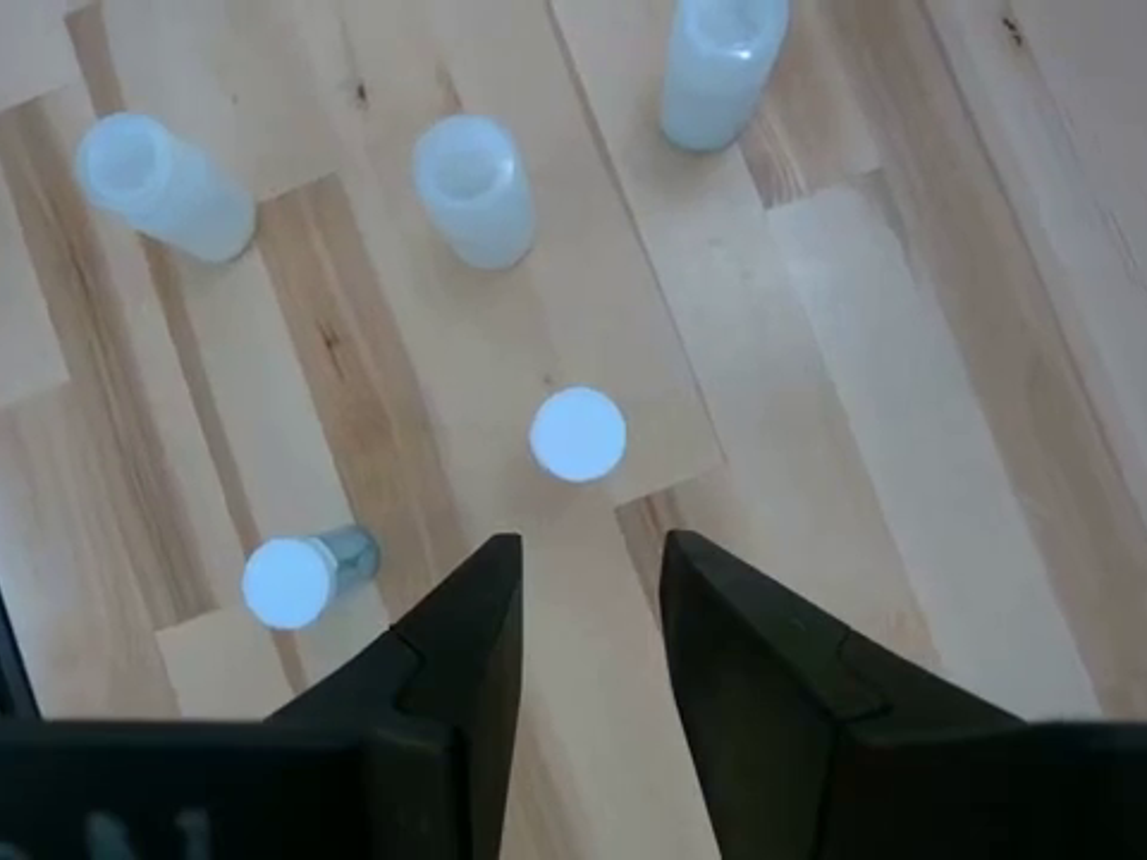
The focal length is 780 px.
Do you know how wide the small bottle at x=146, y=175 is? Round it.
Maybe 3cm.
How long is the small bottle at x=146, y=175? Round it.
I'd put the small bottle at x=146, y=175 at 6cm.
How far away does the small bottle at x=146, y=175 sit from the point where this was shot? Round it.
It's 23cm away.
